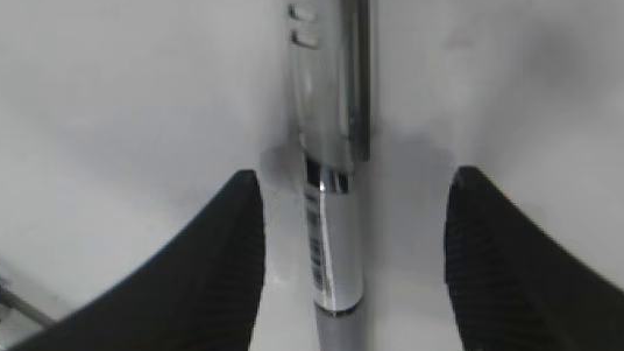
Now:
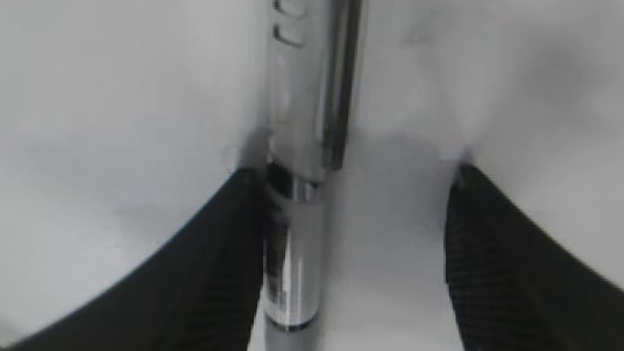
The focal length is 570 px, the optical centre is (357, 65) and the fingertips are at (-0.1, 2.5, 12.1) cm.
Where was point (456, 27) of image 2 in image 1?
[493, 30]
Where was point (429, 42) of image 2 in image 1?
[466, 44]
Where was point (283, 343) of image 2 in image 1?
[332, 328]
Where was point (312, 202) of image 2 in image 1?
[343, 192]
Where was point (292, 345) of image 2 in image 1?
[341, 330]
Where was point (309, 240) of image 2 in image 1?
[343, 229]
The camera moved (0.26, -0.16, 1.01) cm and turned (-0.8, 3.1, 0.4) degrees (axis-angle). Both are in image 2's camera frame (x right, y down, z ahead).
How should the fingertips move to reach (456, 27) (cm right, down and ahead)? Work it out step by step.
Match in image 1: (493, 30)
Lens distortion: small
Without the rotation = (493, 30) rotated by (0.8, -3.1, -0.4) degrees = (461, 22)
Parallax in x = 461 - 456 = 5 px, too small to triangulate
Depth by eye ≈ 10.4 cm
Right of the camera = (x - centre x) * depth / focal length = (456 - 357) * 10.4 / 570 = 1.8 cm
Down from the camera = (y - centre y) * depth / focal length = (27 - 65) * 10.4 / 570 = -0.7 cm
Offset = (right, down, depth) - fingertips = (1.8, -0.7, 10.4) - (-0.1, 2.5, 12.1) = (1.9, -3.2, -1.7) cm
Would the fingertips close on that exact spot? no
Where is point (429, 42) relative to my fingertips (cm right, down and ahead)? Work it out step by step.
Match in image 1: (466, 44)
Lens distortion: small
Without the rotation = (466, 44) rotated by (0.8, -3.1, -0.4) degrees = (434, 36)
Parallax in y = 36 - 42 = -6 px, too small to triangulate
Depth by eye ≈ 10.5 cm
Right of the camera = (x - centre x) * depth / focal length = (429 - 357) * 10.5 / 570 = 1.3 cm
Down from the camera = (y - centre y) * depth / focal length = (42 - 65) * 10.5 / 570 = -0.4 cm
Offset = (right, down, depth) - fingertips = (1.3, -0.4, 10.5) - (-0.1, 2.5, 12.1) = (1.4, -2.9, -1.6) cm
Would the fingertips close on that exact spot? no
